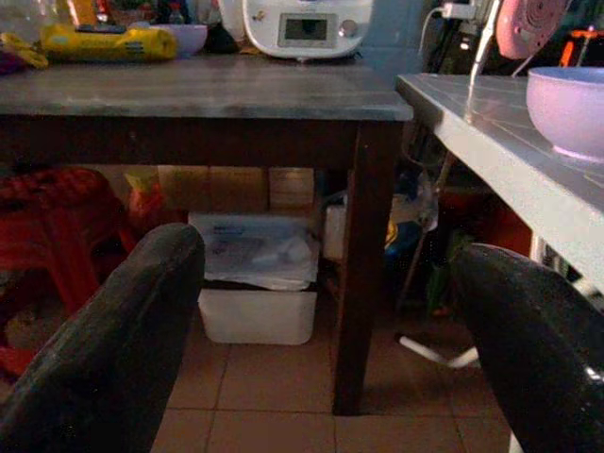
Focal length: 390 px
Does the camera see pixel (142, 215) from a shorter distance than pixel (261, 143)? No.
Any idea how far pixel (502, 329) is from pixel (246, 301)? The distance separating pixel (502, 329) and pixel (246, 301) is roughly 0.903 m.
Checking: how far is pixel (246, 301) from my camera right now? Pixel (246, 301) has a depth from the camera of 0.947 m.
i need the depth for pixel (192, 123) Along the camera's viewing axis, pixel (192, 123) is 0.505 m out.
How far back is pixel (328, 151) relative to pixel (502, 329), as seen by the camera? From the camera, pixel (328, 151) is more distant than pixel (502, 329) by 0.452 m.
What's the z-distance of pixel (37, 339) from the camera? Pixel (37, 339) lies at roughly 1.019 m from the camera.
